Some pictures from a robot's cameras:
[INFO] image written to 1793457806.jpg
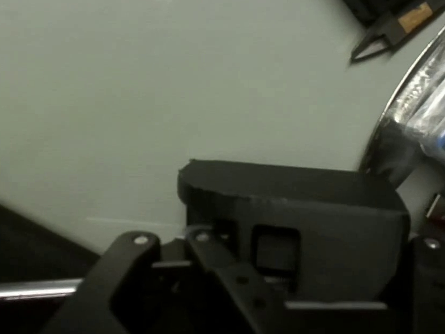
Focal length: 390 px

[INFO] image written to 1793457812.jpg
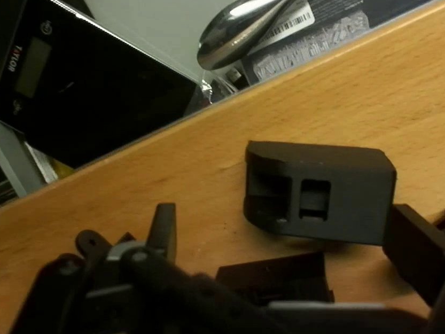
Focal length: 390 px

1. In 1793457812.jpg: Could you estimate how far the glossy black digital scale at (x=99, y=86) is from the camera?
39.2cm.
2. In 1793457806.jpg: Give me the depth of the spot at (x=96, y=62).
16.4cm.
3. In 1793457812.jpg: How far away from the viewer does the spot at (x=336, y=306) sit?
10.0cm.
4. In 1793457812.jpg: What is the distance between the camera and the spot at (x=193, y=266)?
30.0cm.
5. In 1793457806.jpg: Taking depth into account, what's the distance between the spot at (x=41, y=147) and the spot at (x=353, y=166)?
14.2cm.
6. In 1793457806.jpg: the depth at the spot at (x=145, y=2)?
15.8cm.
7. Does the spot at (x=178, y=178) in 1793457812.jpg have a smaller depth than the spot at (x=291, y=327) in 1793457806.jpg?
Nope.
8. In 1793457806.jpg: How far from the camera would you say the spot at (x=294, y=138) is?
17.9cm.
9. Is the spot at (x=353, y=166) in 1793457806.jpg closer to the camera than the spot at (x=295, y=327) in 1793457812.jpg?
Nope.
